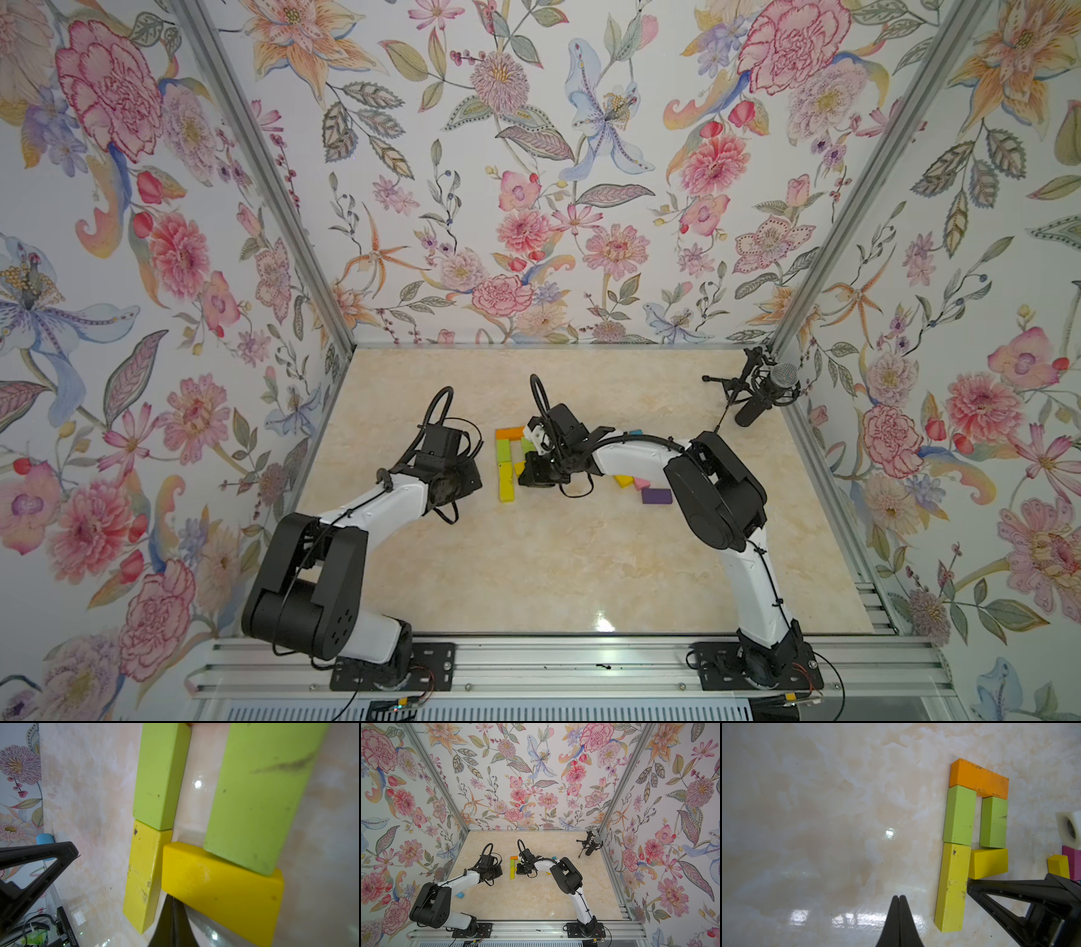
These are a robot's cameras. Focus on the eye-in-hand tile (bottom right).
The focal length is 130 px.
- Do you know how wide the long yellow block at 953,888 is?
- 3.2 cm
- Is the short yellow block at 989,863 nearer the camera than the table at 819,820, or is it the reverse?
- The table
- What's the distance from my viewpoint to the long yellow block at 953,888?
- 13.6 cm
